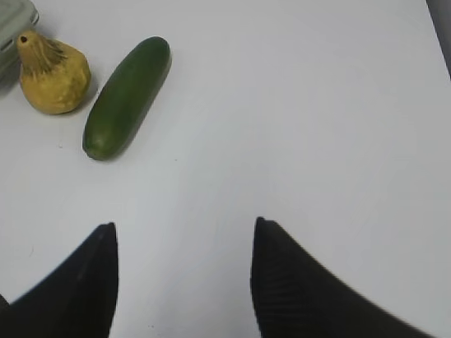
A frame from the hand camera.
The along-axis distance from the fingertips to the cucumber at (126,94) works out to 11.8 inches.
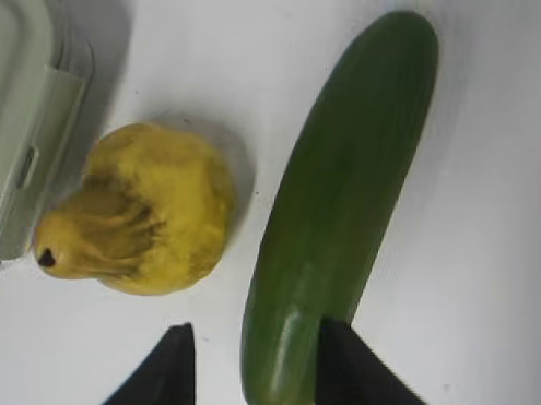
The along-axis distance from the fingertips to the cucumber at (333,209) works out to 3.8 inches.
